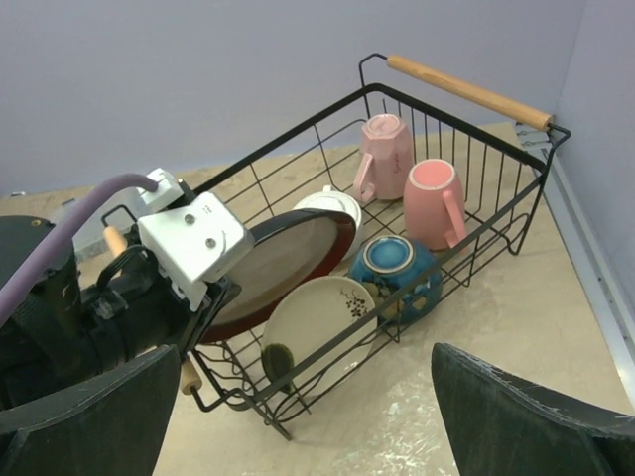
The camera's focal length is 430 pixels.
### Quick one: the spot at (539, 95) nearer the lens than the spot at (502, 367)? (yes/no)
No.

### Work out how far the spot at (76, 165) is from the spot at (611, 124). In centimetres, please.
96.4 cm.

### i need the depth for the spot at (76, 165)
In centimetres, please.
90.5 cm.

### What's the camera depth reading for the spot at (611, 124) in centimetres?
57.6 cm.

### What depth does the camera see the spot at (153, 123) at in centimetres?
81.6 cm.

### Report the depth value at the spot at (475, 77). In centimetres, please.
72.0 cm.

